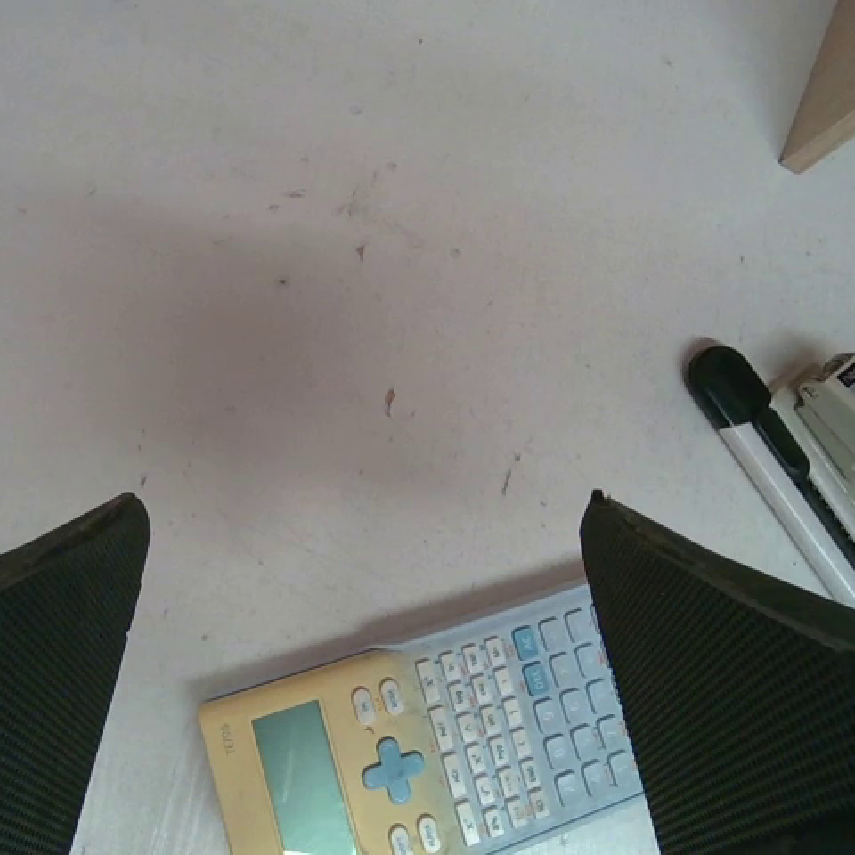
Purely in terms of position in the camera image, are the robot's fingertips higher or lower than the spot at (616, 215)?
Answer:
The robot's fingertips are lower in the camera image.
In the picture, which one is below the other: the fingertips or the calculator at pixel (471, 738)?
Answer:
In the picture, the calculator at pixel (471, 738) is below the fingertips.
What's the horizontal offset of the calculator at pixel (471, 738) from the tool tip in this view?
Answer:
Close to 3.6 centimetres right.
